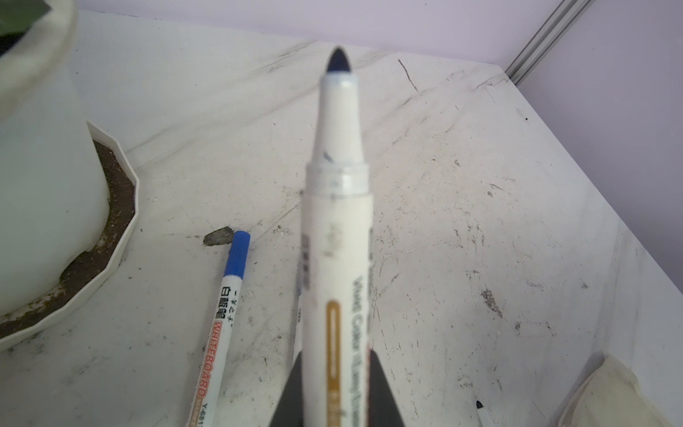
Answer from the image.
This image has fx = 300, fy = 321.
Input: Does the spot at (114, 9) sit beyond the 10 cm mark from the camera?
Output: yes
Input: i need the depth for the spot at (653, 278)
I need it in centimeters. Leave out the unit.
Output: 41.7
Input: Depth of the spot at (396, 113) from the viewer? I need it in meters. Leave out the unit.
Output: 0.397
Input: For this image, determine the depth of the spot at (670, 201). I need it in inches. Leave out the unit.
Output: 18.2
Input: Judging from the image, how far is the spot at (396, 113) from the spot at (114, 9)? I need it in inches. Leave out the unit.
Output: 13.3
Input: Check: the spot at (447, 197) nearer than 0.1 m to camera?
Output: no
